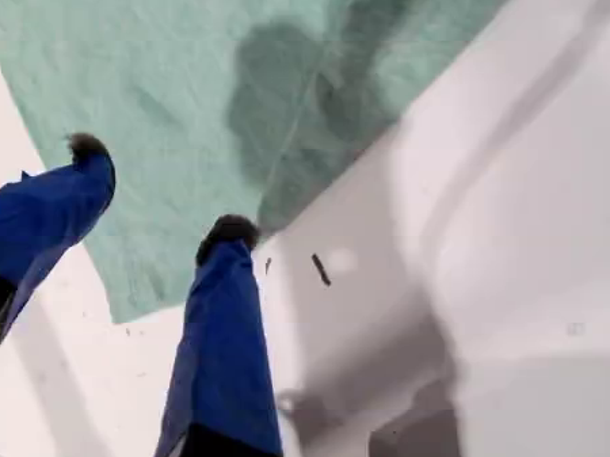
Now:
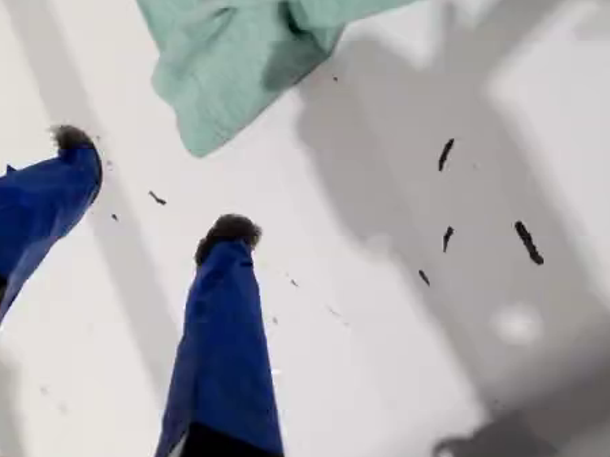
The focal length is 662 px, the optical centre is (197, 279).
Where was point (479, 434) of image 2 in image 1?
[315, 401]
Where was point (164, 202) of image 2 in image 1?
hidden
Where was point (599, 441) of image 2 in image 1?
[398, 398]
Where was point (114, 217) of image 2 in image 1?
out of view
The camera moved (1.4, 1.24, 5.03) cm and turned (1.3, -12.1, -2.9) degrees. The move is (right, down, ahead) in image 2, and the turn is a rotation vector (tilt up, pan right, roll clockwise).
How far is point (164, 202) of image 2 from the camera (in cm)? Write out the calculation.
Same point in image 1: hidden, so can't triangulate
Depth ≈ 31.1 cm
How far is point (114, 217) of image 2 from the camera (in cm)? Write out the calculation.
Same point in image 1: out of view, so can't triangulate
Depth ≈ 33.2 cm
